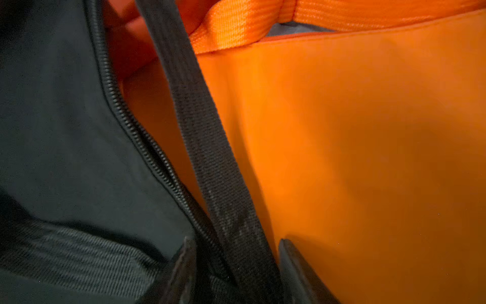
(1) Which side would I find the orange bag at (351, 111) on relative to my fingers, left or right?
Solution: right
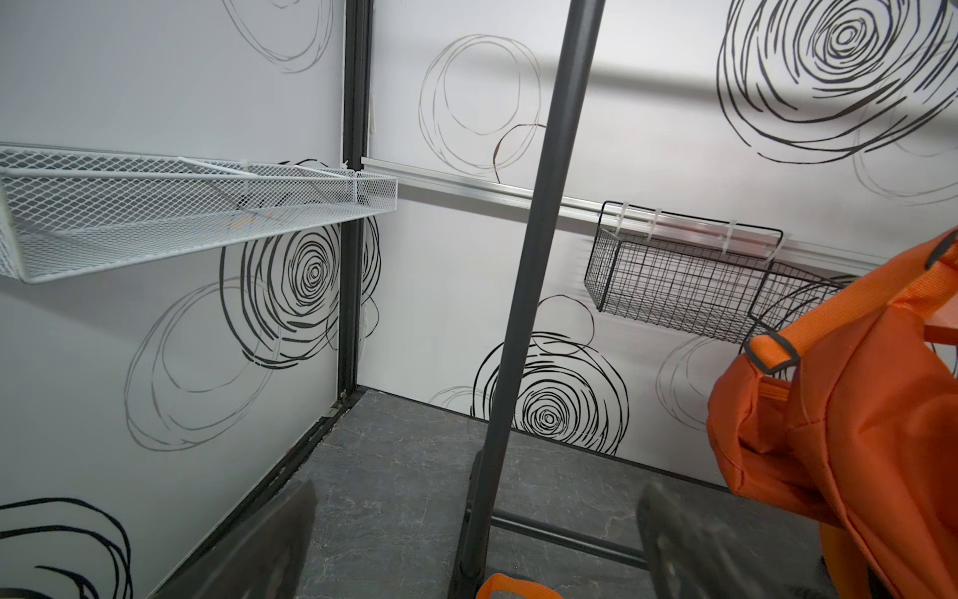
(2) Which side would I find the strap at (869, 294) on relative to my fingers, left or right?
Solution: right
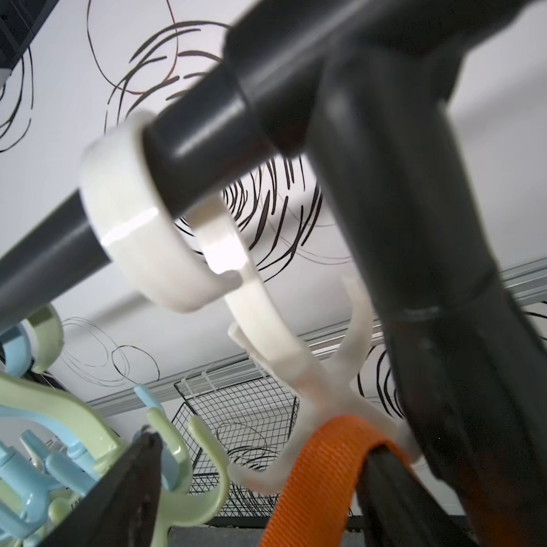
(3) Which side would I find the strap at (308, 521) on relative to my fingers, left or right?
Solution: right
